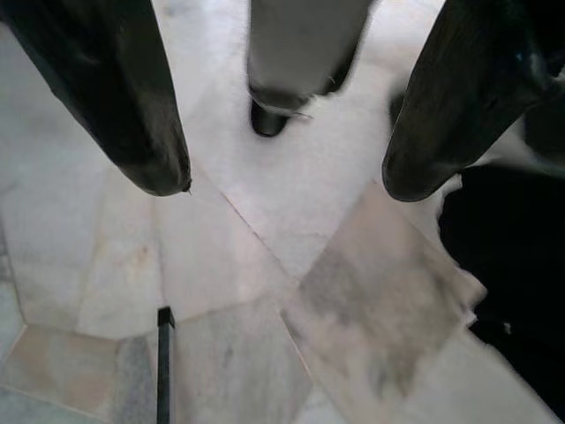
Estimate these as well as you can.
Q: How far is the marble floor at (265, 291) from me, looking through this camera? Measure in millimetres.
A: That's 627 millimetres.
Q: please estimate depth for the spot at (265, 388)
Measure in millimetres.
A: About 621 millimetres.
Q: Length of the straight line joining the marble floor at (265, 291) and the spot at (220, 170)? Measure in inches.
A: About 8.9 inches.
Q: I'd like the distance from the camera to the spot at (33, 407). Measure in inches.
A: Close to 24.1 inches.
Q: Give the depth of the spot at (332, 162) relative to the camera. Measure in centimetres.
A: Roughly 63.1 centimetres.
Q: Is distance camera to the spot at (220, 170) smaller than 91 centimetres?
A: yes
